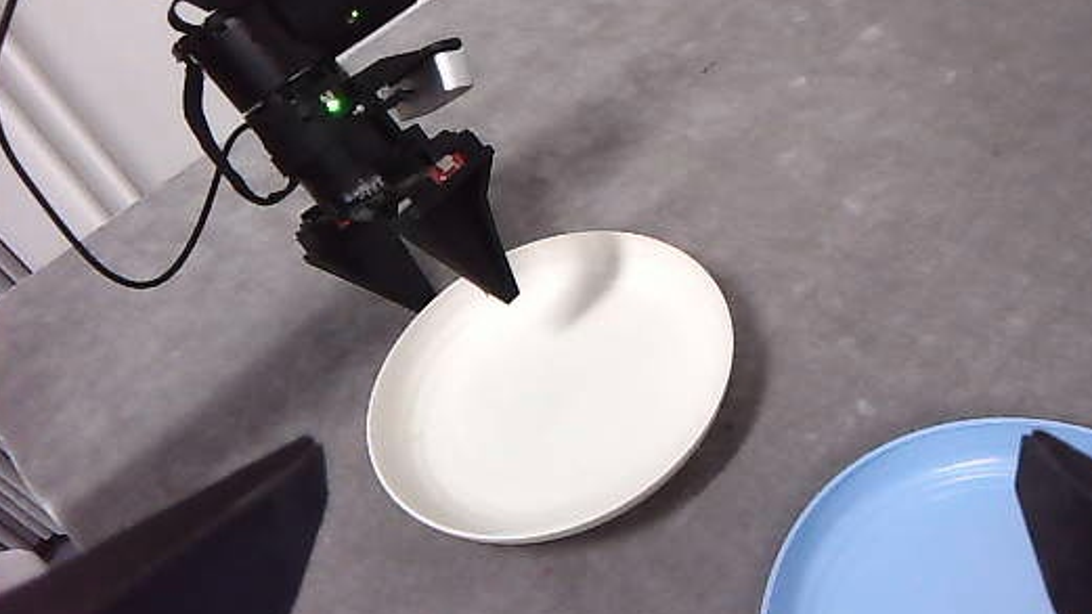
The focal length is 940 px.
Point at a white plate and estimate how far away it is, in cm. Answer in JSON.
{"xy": [531, 418], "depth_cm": 50.0}
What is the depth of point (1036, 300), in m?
0.486
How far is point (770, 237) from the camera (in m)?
0.565
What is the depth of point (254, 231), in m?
0.694
